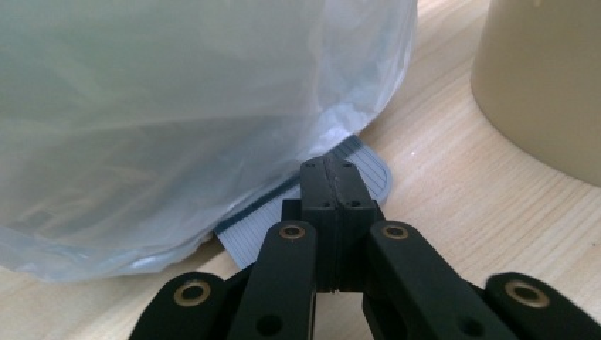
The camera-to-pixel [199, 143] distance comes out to 2.8 inches.
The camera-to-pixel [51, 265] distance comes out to 3.4 inches.
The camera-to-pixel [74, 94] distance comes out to 1.9 inches.
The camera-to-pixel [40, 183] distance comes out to 2.4 inches.
